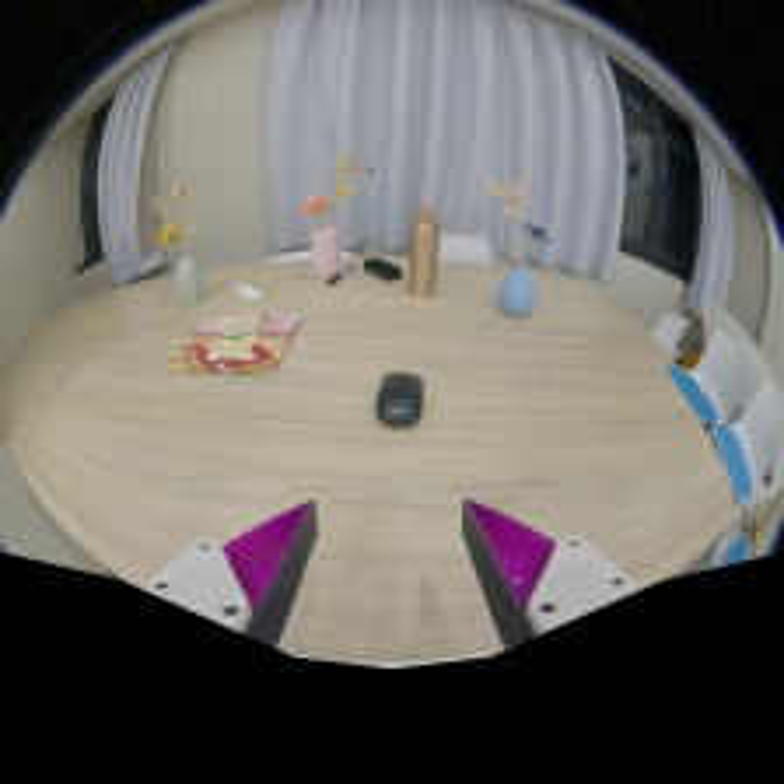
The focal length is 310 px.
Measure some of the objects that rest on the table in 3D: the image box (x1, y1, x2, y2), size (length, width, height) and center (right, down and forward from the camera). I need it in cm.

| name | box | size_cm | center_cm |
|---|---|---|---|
| black computer mouse | [378, 371, 424, 427] | [9.5, 5.8, 3.4] | [1.0, 0.6, 41.2] |

